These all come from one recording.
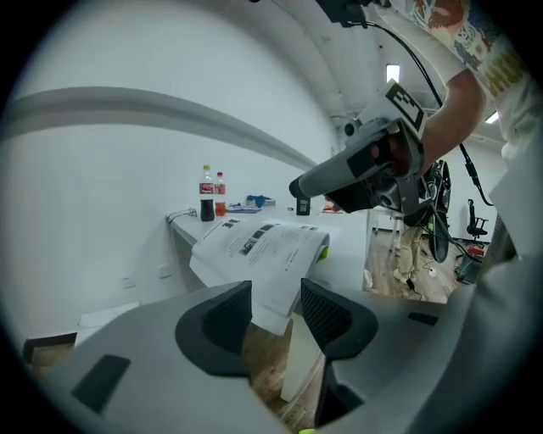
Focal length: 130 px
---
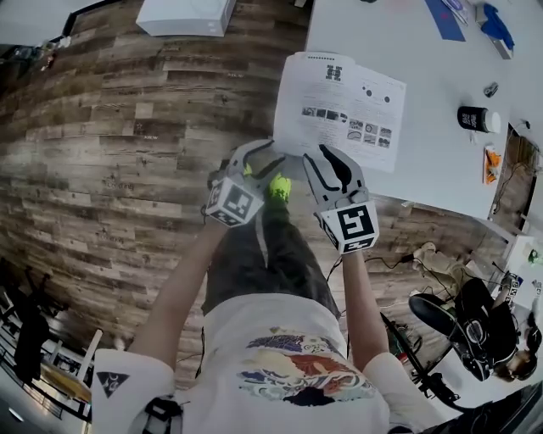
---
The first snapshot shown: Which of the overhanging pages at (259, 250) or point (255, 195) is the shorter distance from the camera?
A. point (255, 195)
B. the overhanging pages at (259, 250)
B
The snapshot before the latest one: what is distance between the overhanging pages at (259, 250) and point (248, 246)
0.1 ft
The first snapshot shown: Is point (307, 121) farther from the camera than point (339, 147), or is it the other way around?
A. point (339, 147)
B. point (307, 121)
A
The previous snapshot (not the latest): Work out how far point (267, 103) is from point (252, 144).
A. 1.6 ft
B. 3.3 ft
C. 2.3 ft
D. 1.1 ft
A
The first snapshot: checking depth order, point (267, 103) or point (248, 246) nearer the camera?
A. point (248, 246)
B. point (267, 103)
A
